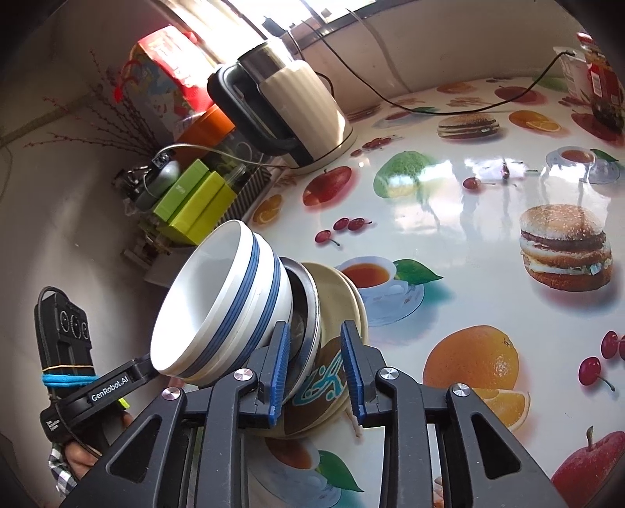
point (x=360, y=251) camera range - 22.7 cm
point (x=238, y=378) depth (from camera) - 7.5 cm
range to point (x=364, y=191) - 27.6 cm
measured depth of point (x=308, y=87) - 29.5 cm
